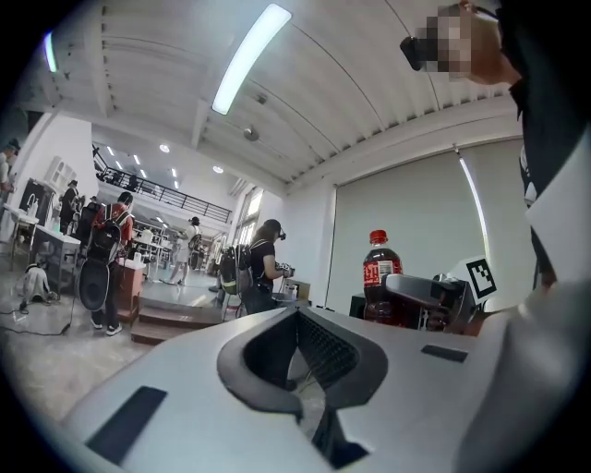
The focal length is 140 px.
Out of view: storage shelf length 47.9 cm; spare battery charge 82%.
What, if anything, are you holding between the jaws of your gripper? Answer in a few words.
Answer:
Nothing, the jaws are empty.
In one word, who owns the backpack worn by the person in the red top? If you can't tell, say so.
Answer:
Unknown
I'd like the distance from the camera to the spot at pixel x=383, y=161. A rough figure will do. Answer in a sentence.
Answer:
The depth is 5 ft.
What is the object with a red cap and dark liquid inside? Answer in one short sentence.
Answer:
It is a plastic bottle of dark soda.
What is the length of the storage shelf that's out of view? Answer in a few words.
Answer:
47.9 cm
